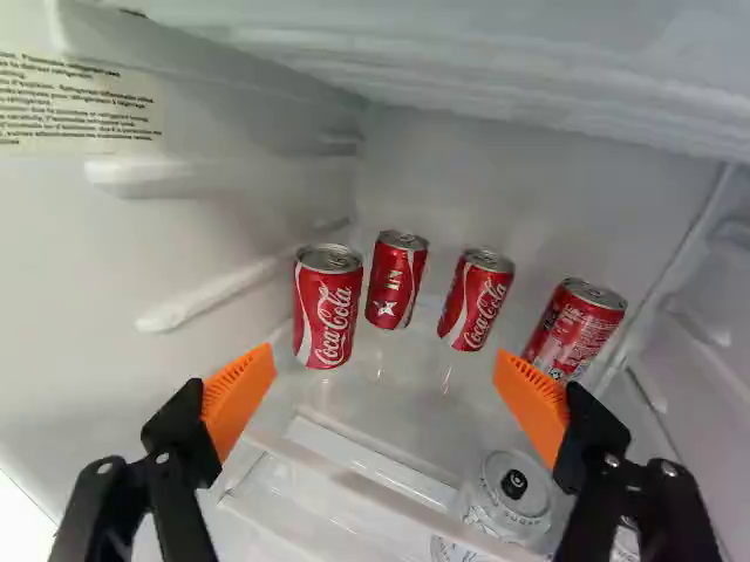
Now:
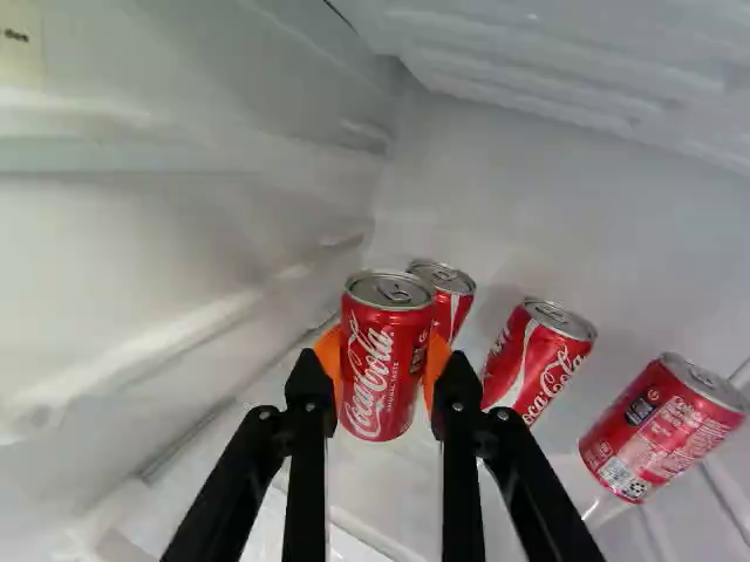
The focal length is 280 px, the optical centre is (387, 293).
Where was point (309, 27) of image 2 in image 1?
[288, 85]
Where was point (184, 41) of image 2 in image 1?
[223, 116]
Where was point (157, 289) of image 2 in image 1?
[219, 254]
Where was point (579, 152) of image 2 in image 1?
[500, 135]
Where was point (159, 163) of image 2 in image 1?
[216, 182]
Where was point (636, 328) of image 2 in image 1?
[564, 267]
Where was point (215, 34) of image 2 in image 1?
[237, 108]
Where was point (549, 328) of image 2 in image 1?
[478, 267]
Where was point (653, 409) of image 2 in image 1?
[555, 316]
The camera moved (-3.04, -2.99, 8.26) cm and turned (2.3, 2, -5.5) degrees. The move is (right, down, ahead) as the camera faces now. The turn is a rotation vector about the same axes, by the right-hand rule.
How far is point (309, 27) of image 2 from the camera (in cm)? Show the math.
Same point in image 1: (288, 85)
Lens distortion: small
Without the rotation = (288, 85) rotated by (-2.3, -2, 5.5) degrees = (300, 91)
Shift in y = 91 − 27 = 64 px
Pixels from centre = 91 − 293 = -202 px
Depth = (focal length × move down − pixels from centre × move ahead) ÷ shift = (280 × (-2.99) − (-202) × 8.26) ÷ 64 = (-837.2 − (-1668.52)) ÷ 64 = 831.32 ÷ 64 = 13.0 cm
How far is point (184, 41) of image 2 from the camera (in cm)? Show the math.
Same point in image 1: (223, 116)
Lens distortion: too large to triangulate
Estimated depth ≈ 8.5 cm
